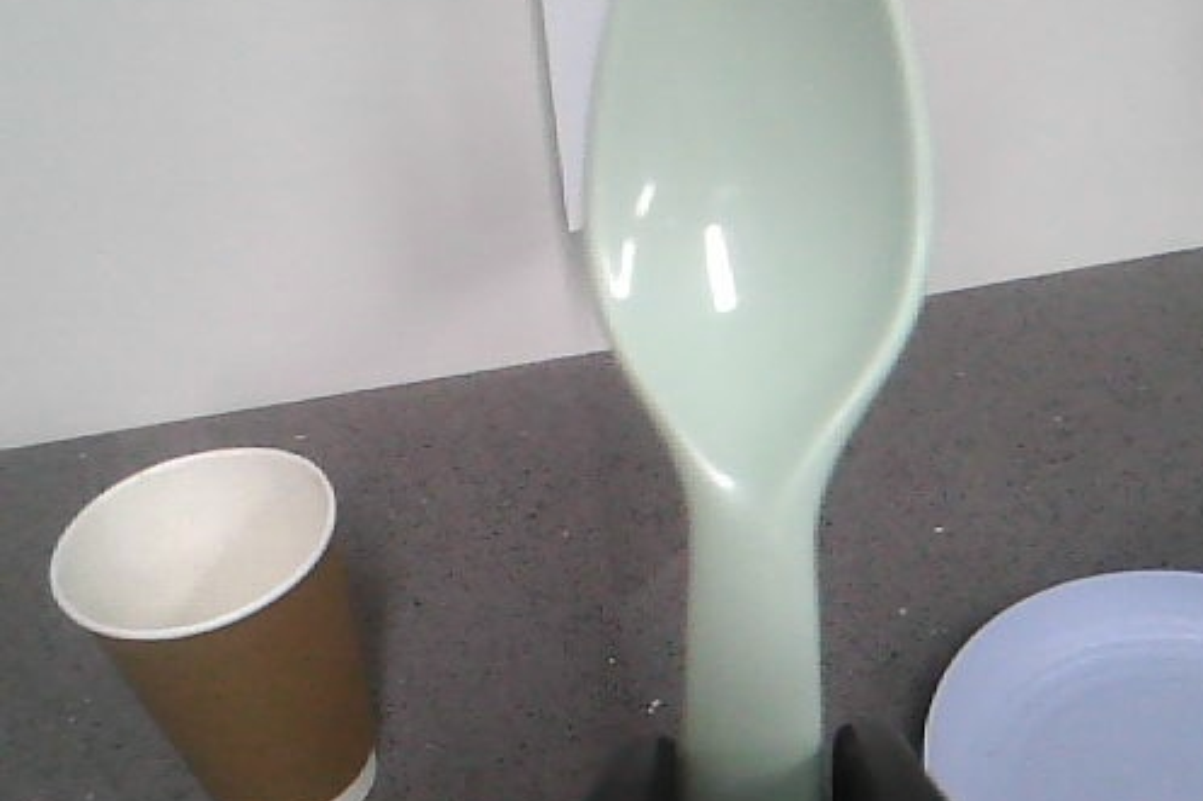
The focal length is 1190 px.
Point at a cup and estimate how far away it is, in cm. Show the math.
Pixel: (202, 569)
Edges: (139, 473), (375, 771)
Apparent size = √((375 − 139)² + (771 − 473)²) = 380 px
Actual size ≈ 13.9 cm
Distance from the camera = focal length × actual size / apparent size = 1190 × 13.9 / 380 = 43.5 cm
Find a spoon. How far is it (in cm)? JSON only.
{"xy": [756, 170], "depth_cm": 13.2}
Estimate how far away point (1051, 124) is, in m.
0.687
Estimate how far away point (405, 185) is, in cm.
60.6
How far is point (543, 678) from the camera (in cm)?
51.2
